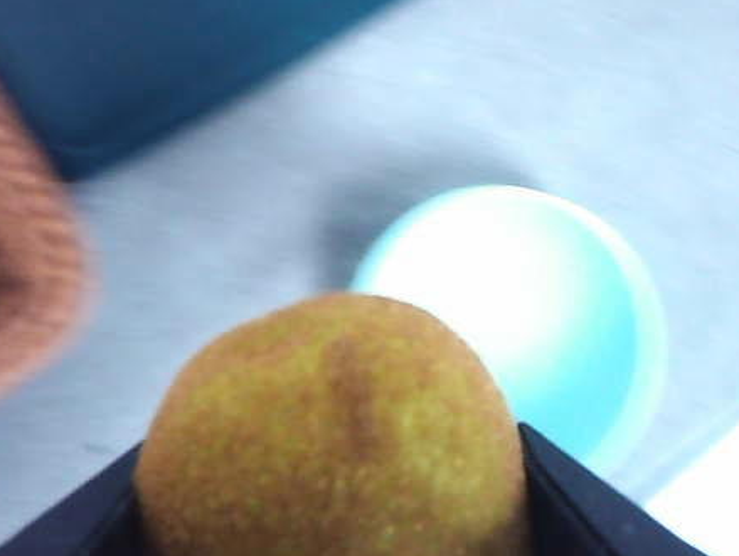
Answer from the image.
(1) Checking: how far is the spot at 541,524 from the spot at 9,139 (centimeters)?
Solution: 22.7 cm
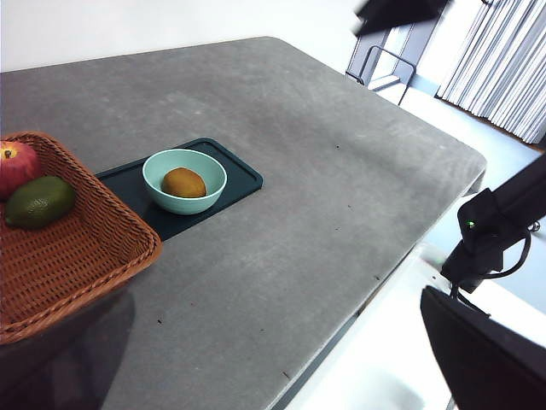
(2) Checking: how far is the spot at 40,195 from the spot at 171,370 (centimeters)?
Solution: 26.2 cm
